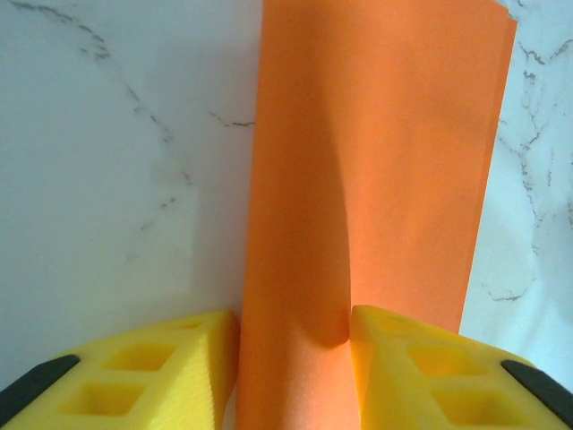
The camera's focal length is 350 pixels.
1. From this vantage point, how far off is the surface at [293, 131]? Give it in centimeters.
8.2 cm
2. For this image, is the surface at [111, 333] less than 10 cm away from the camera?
Yes
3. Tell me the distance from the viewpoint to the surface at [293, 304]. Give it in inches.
3.4 in
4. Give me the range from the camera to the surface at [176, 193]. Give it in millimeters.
78 mm
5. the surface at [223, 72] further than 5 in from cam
No
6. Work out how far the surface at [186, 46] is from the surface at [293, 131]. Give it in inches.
1.1 in
